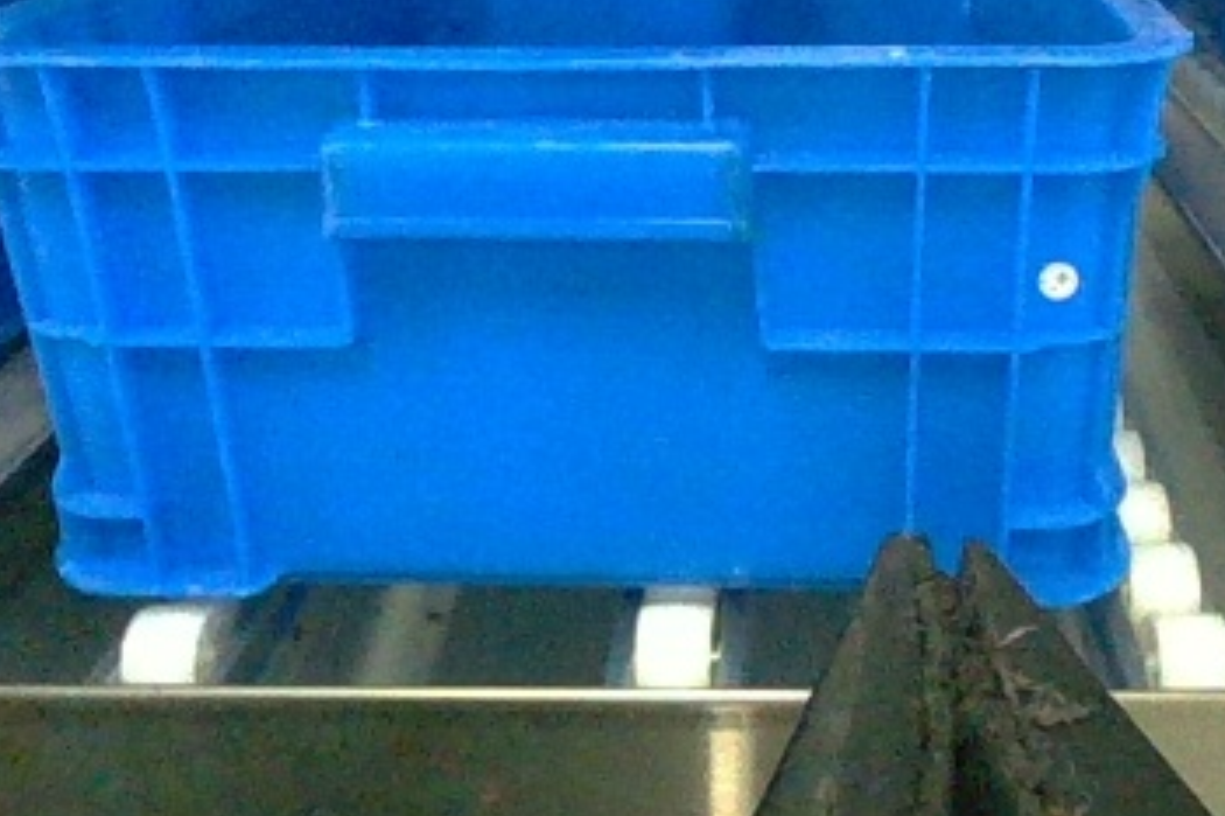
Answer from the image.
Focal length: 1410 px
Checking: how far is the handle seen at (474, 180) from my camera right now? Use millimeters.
339 millimeters
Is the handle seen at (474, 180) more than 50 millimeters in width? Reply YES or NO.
NO
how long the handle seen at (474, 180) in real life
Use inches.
4.0 inches
